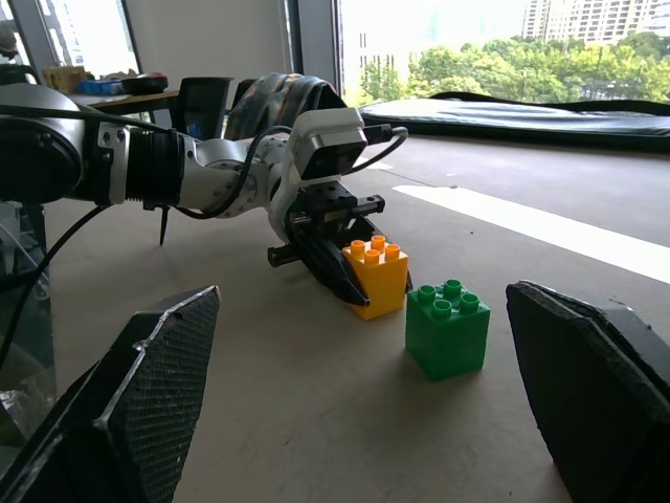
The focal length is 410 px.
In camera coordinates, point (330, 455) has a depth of 18 centimetres.
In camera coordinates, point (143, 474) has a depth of 6 centimetres.
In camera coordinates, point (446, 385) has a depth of 21 centimetres.
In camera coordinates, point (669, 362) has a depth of 6 centimetres.
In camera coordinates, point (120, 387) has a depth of 6 centimetres.
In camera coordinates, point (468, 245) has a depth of 35 centimetres.
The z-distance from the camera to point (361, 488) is 16 centimetres.
